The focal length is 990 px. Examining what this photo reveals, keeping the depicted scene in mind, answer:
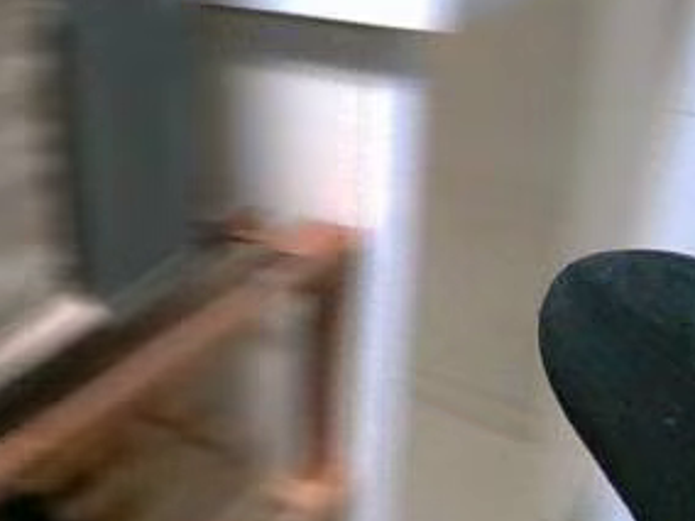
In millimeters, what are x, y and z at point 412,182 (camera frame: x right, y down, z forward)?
(34, -45, 566)

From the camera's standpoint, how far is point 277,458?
2.144 feet

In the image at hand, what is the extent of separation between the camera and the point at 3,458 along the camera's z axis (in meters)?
0.39

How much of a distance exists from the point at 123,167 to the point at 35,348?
88mm

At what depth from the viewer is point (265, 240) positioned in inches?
22.36

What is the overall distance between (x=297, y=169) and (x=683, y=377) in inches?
20.60

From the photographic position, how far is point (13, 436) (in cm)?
39.6

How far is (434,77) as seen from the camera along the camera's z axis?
54.6 cm

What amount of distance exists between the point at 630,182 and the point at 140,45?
59.2 cm

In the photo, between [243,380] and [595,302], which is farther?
[243,380]

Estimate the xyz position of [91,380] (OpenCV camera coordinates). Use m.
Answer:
(-0.118, 0.055, 0.444)

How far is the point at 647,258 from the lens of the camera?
3.63 inches

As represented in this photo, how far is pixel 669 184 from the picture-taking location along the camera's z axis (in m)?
0.97

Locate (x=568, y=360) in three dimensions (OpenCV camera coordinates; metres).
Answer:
(0.021, 0.010, 0.102)

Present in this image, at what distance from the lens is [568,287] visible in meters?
0.10

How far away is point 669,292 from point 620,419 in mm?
14

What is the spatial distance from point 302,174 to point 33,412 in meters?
0.24

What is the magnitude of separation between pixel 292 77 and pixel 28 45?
239 millimetres

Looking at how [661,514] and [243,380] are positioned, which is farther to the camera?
[243,380]

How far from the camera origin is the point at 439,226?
24.05 inches
